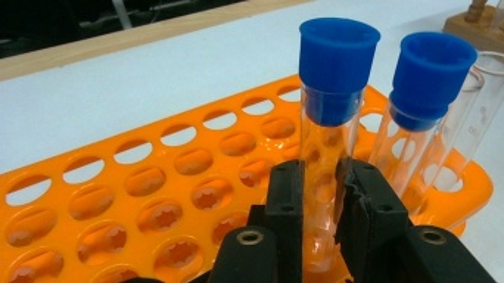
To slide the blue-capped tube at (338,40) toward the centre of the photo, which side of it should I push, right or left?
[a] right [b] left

[a]

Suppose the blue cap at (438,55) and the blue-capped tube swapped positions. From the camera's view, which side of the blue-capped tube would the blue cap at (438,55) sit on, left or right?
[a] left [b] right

[a]

